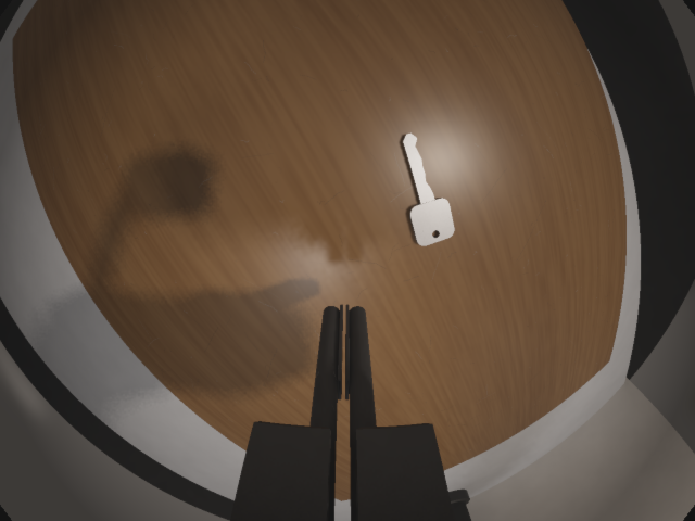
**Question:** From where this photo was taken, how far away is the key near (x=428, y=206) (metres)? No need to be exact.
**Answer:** 0.12 m

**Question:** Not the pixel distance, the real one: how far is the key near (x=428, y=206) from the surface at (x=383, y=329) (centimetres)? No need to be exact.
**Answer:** 7 cm

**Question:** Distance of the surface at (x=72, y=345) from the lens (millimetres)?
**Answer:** 144 mm

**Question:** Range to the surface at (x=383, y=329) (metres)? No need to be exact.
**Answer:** 0.15 m

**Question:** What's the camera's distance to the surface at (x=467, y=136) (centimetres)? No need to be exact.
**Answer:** 11 cm

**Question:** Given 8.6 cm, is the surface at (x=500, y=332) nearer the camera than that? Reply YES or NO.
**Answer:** NO

